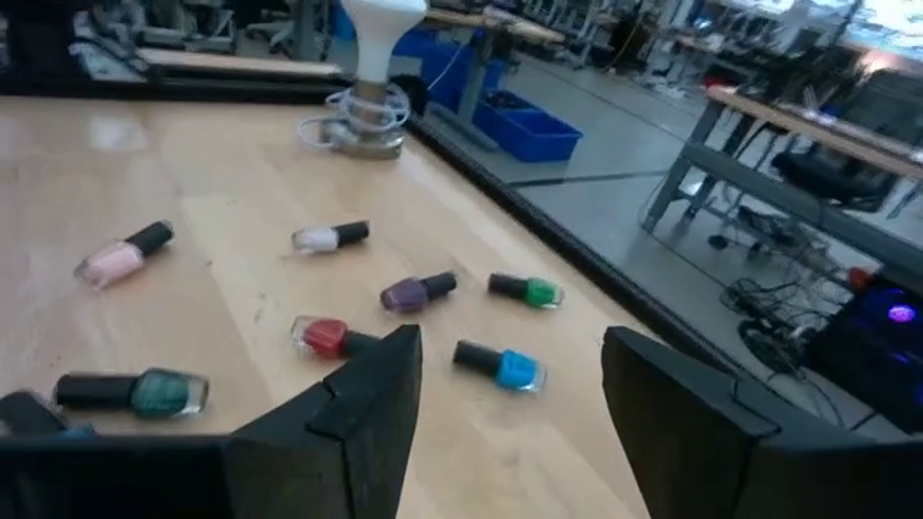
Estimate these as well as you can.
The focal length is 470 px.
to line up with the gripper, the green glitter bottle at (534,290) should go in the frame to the left.
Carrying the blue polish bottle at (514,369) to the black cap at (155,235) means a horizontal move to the left in the frame.
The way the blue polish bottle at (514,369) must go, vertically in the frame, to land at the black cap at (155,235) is up.
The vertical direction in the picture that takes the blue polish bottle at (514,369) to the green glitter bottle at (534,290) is up.
